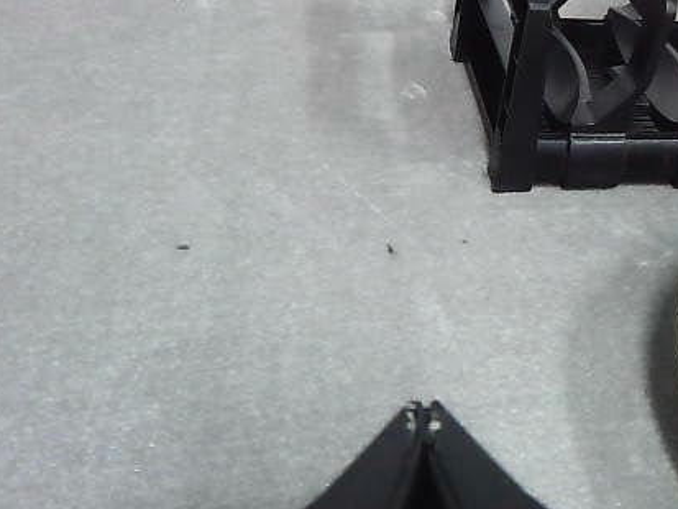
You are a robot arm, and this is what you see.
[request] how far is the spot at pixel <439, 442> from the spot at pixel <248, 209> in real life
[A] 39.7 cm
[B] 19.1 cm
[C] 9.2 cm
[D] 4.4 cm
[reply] [B] 19.1 cm
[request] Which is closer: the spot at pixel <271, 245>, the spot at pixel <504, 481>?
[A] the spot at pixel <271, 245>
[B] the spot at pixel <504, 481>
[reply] [B] the spot at pixel <504, 481>
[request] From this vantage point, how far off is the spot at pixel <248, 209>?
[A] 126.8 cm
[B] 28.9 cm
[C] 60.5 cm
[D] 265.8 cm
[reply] [B] 28.9 cm
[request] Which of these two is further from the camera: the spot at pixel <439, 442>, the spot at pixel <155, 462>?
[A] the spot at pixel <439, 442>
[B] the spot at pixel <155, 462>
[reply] [B] the spot at pixel <155, 462>
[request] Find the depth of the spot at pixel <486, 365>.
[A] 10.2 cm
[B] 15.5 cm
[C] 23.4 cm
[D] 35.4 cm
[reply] [C] 23.4 cm
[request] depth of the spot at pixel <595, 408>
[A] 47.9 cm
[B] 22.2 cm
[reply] [B] 22.2 cm
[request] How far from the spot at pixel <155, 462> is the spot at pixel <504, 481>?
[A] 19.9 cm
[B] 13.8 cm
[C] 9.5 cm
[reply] [B] 13.8 cm
